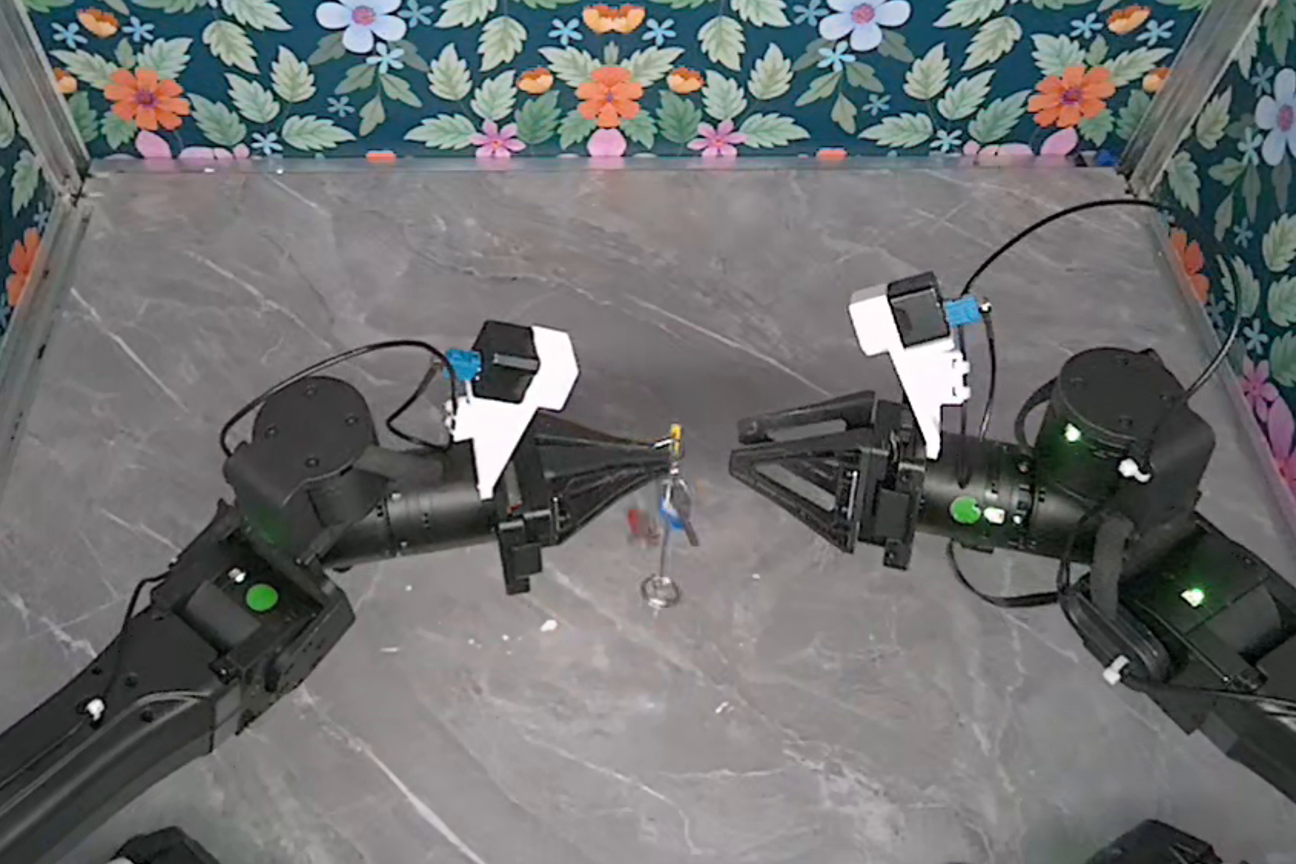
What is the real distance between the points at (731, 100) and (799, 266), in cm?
19.7
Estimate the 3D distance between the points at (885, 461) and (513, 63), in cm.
69.4
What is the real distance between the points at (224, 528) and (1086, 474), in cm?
43.6
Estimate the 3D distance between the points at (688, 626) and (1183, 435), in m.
0.480
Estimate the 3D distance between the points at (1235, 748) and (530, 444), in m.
0.361
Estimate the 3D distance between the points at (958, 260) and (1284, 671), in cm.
68.4
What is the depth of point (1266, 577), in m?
0.536
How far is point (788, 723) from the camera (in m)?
0.864
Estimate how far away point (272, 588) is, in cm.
56.8
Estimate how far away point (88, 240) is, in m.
1.194
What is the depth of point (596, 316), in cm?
111.4
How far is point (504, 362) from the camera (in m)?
0.542
